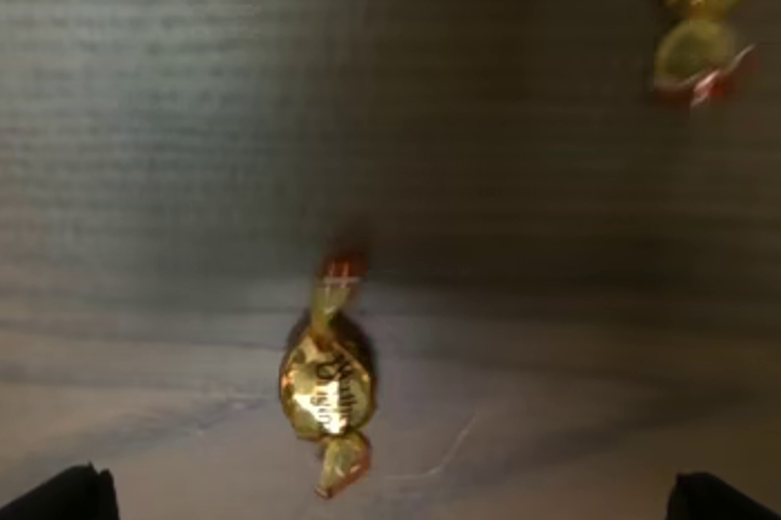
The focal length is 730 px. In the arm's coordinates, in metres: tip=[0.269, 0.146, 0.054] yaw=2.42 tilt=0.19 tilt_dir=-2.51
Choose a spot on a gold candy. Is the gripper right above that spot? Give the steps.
Gold candy: at (326, 384)
Where the gripper would land: (392, 294)
Gap right in the picture ≈ -0.013 m
Gap up in the picture ≈ -0.015 m
Picture right, in the arm's axes = (cos(yaw), sin(yaw)) = (cos(2.42), sin(2.42)) = (-0.751, 0.661)
Picture up, in the arm's axes = (-sin(yaw), cos(yaw)) = (-0.661, -0.751)
Move = gap right · picture right + gap up · picture up = -0.013 · (-0.751, 0.661) + (-0.015) · (-0.661, -0.751) = (0.020, 0.003) m
Target = tip + move = (0.269, 0.146) + (0.020, 0.003) = (0.289, 0.149) m
Distance to move = √(0.020² + 0.003²) = 0.02022 m
Lined up (within 0.02 m)? 0.02022 ≥ 0.02, so no
